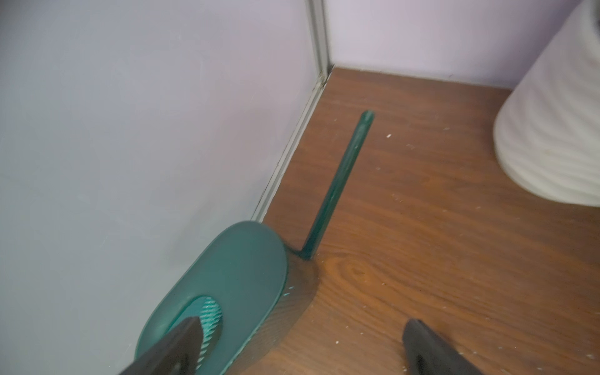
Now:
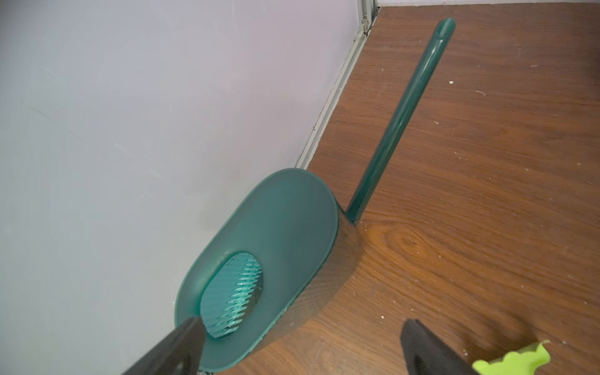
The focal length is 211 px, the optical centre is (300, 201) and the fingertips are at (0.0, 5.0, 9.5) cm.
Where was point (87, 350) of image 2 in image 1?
out of view
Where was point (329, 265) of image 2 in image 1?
[286, 300]
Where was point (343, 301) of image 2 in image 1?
[302, 329]
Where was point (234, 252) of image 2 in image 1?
[196, 296]
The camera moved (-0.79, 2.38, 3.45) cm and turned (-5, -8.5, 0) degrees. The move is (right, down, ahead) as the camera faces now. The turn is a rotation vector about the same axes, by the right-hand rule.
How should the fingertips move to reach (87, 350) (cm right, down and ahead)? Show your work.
Match in image 1: out of view, so can't triangulate
Depth by eye ~ 21.6 cm
Right of the camera ~ -22.0 cm
Down from the camera ~ 14.2 cm
From the fingertips = (right, down, depth) - fingertips = (-22.0, 14.2, 21.6) - (0.0, 5.0, 9.5) = (-22.0, 9.2, 12.1) cm
Between the fingers? no
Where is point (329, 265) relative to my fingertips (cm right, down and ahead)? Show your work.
Match in image 1: (286, 300)
Lens distortion: small, but non-square pixels can throw off triangulation
Depth by eye ~ 14.6 cm
Right of the camera ~ 2.0 cm
Down from the camera ~ 4.1 cm
From the fingertips = (right, down, depth) - fingertips = (2.0, 4.1, 14.6) - (0.0, 5.0, 9.5) = (2.0, -0.9, 5.1) cm
Between the fingers? no
